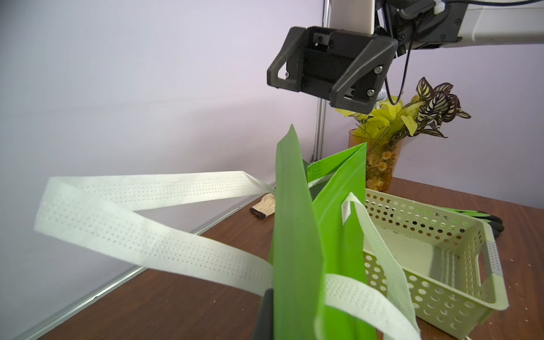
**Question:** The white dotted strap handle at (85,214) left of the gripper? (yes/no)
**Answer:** yes

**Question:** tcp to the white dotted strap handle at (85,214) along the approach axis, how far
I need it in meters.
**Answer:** 0.012 meters in the pointing direction.

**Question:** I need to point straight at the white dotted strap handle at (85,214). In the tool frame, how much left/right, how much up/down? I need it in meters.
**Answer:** It's 0.088 meters to the left and 0.036 meters up.

